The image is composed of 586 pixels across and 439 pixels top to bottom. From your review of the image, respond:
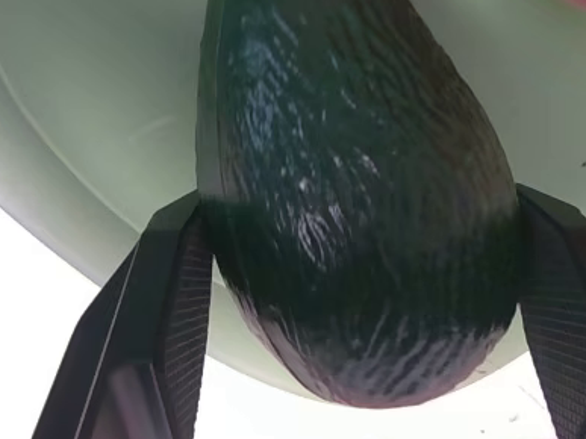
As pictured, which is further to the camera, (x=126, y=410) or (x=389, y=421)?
(x=389, y=421)

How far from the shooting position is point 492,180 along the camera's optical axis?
94 mm

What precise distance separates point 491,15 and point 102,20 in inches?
3.22

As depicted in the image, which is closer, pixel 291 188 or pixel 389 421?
pixel 291 188

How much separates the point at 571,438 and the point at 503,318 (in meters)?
0.020

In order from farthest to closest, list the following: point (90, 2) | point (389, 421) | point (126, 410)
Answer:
point (389, 421)
point (90, 2)
point (126, 410)

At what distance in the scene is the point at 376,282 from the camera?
0.088 metres

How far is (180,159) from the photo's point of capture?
13.1 cm

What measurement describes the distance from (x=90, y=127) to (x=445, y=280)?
7.8 centimetres

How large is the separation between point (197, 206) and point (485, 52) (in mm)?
74

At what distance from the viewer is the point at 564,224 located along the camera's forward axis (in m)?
0.095

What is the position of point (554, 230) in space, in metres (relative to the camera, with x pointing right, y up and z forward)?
(0.042, -0.002, 0.095)

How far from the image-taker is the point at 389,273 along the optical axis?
0.088 metres

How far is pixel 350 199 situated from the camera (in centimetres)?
8.6

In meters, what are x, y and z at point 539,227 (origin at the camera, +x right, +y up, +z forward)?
(0.042, -0.001, 0.100)

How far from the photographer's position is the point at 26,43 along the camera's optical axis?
4.49 inches

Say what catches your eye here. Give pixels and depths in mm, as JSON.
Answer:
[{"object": "dark green avocado", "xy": [338, 109], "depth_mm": 86}]

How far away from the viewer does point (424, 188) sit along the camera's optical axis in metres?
0.087
